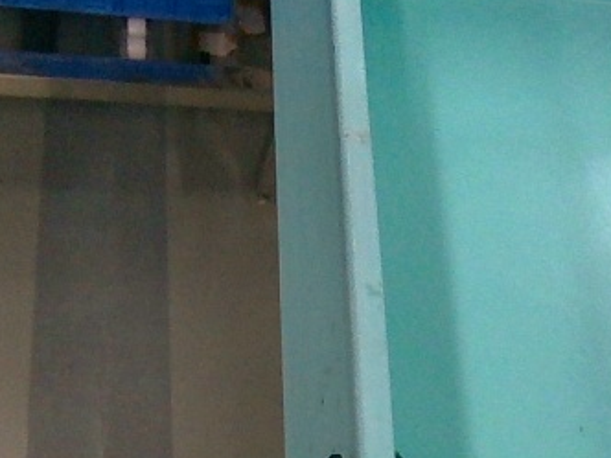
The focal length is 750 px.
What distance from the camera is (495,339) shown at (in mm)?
194

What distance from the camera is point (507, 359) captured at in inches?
7.59

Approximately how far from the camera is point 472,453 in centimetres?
18.1

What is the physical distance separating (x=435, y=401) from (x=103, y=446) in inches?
33.29

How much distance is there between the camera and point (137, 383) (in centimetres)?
98.8

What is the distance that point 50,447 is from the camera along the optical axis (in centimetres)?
92.4

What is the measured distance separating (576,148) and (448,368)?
0.081 m

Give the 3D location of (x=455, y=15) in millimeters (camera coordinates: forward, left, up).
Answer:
(230, -44, 63)

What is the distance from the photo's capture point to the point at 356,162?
88 millimetres

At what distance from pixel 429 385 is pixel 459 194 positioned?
0.055 m

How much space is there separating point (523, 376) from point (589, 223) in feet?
0.169

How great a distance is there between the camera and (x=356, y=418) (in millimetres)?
83

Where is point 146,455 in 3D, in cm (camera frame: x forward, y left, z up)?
(94.8, 21.0, -29.7)

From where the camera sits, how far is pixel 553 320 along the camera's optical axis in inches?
7.88

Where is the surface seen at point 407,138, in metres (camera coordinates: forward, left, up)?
(0.211, -0.028, 0.025)

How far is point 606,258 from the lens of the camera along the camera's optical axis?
0.694ft

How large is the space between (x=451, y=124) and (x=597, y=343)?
0.239ft

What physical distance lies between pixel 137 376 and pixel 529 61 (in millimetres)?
856
